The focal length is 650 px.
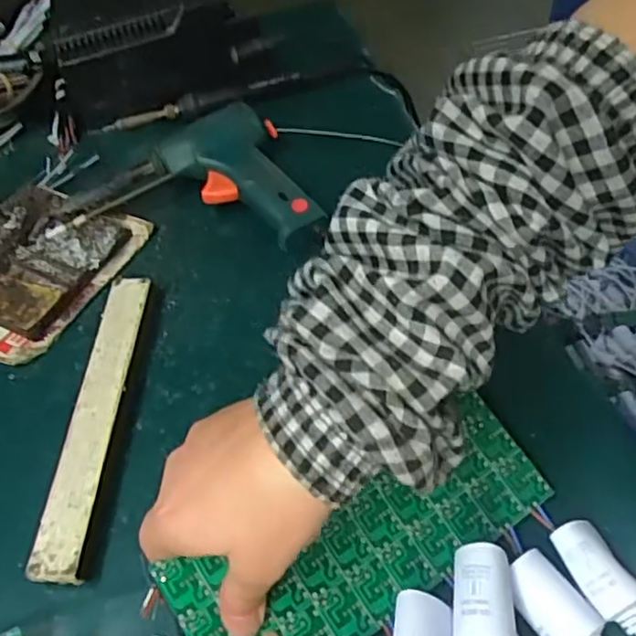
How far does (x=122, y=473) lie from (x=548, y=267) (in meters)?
0.262

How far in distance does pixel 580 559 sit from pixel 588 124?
197mm

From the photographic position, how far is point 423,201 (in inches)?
9.77

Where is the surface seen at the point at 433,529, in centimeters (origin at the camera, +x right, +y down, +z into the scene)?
(5.8, 10.7, 32.9)

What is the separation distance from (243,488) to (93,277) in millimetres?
272

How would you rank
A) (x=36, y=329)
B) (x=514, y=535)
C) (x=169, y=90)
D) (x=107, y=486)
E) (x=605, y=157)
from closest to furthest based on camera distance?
1. (x=605, y=157)
2. (x=514, y=535)
3. (x=107, y=486)
4. (x=36, y=329)
5. (x=169, y=90)

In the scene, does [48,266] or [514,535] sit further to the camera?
[48,266]

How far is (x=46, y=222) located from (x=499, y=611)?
400 mm

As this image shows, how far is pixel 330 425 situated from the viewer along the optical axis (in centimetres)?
24.0

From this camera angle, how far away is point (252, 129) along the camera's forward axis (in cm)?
51.1

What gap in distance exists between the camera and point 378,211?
0.277 metres

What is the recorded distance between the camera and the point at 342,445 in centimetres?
24.0

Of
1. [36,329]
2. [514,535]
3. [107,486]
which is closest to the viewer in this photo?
[514,535]

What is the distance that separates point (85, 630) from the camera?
328mm

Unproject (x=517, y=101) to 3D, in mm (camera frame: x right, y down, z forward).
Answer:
(76, -82, 247)

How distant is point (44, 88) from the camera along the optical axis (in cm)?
58.2

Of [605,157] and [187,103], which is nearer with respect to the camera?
[605,157]

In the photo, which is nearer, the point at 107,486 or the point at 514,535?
the point at 514,535

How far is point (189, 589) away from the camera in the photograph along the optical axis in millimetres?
306

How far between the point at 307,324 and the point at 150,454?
0.192m

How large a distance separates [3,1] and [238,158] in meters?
1.577

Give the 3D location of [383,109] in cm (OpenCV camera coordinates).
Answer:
(6.1, -19.4, 60.4)

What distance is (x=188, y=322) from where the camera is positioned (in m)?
0.446
